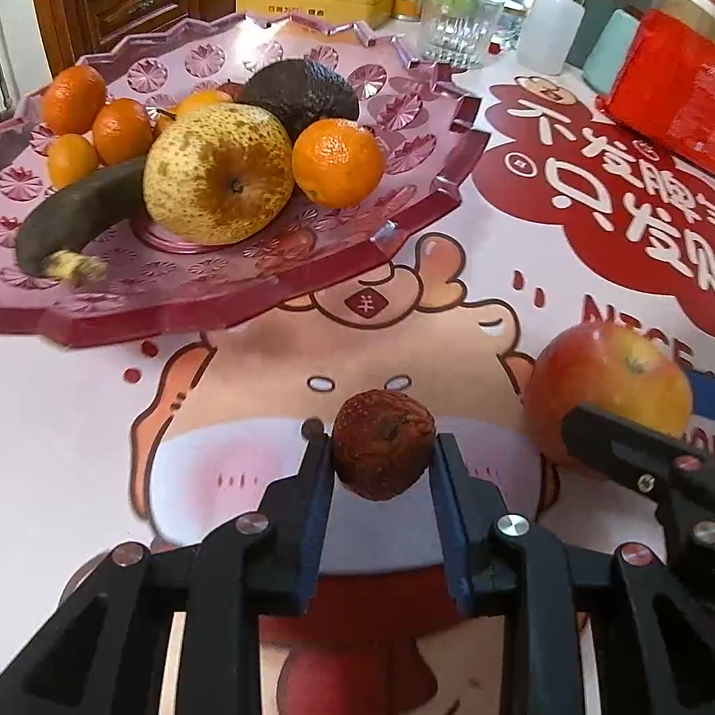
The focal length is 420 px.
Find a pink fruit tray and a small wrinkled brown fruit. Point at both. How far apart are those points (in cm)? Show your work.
Pink fruit tray: pixel (60, 313), depth ≈ 9.3 cm
Small wrinkled brown fruit: pixel (383, 434), depth ≈ 10.7 cm
Offset in the image plane ≈ 9.7 cm
Depth offset = 10.7 - 9.3 = 1.4 cm
Straight-line distance = √(offset in the image plane² + depth offset²) = √(9.7² + 1.4²) = 9.8 cm
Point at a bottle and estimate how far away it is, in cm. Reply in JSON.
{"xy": [554, 17], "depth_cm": 33.2}
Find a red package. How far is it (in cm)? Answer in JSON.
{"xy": [678, 90], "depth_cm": 28.6}
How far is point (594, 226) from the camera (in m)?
0.250
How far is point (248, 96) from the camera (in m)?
0.183
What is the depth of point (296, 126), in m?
0.177
